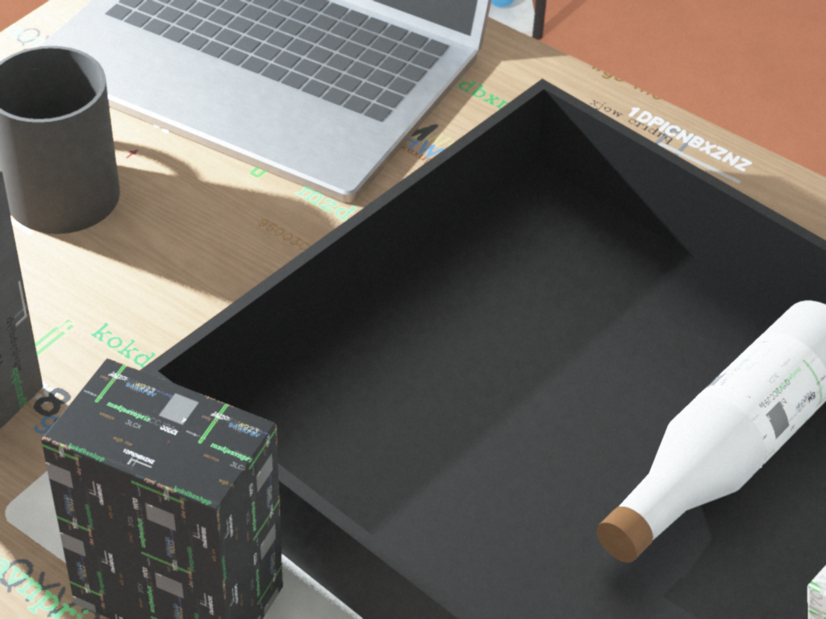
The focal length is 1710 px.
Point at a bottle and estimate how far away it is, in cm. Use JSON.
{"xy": [727, 429], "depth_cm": 106.6}
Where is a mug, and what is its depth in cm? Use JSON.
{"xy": [60, 151], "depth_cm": 119.8}
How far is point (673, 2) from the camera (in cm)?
287.1
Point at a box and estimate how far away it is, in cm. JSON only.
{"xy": [164, 500], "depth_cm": 90.8}
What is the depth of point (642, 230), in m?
1.271
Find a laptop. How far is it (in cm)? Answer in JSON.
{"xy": [284, 75], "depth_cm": 136.8}
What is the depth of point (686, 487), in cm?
105.5
